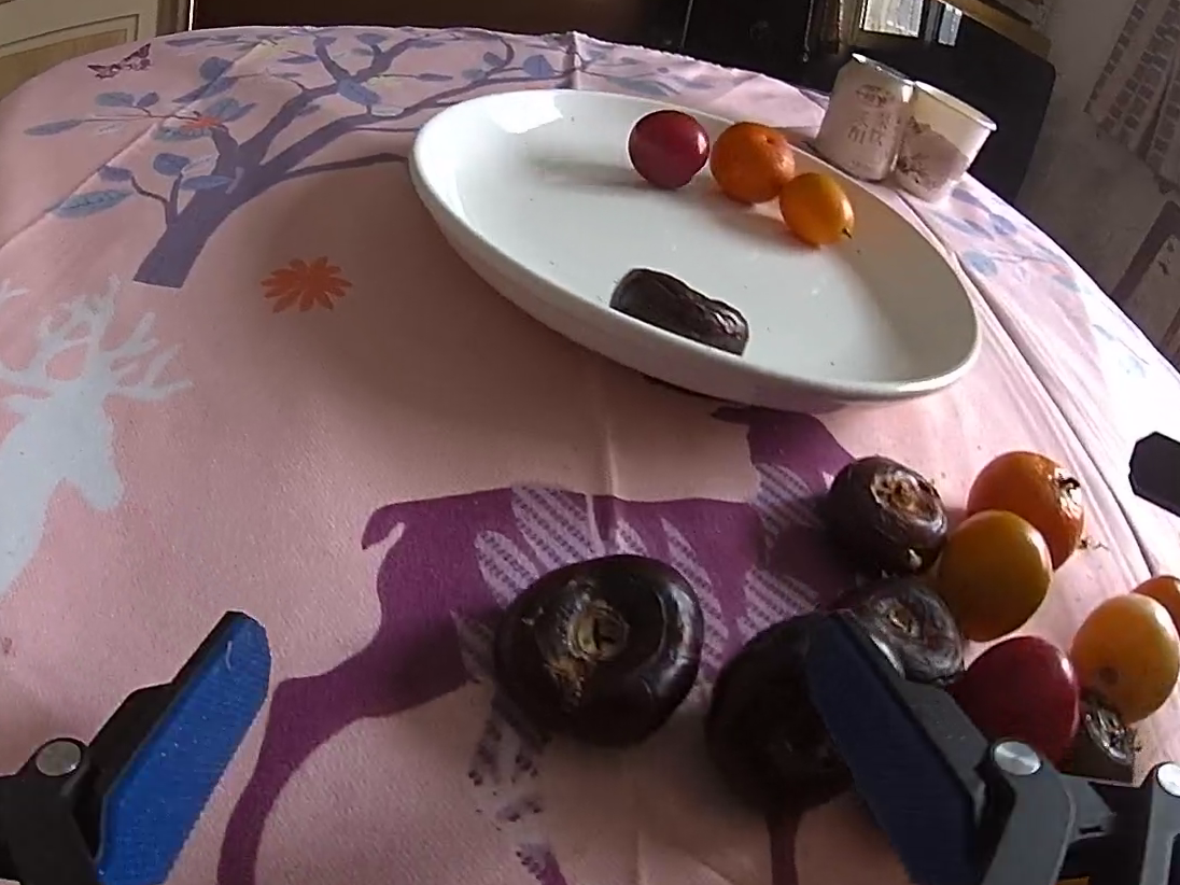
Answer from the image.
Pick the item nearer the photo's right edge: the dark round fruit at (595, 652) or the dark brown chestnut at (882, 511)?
the dark brown chestnut
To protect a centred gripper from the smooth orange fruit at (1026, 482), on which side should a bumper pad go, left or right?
right
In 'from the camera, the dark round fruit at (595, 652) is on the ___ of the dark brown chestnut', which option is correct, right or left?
left
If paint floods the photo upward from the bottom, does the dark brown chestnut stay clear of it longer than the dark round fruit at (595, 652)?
yes
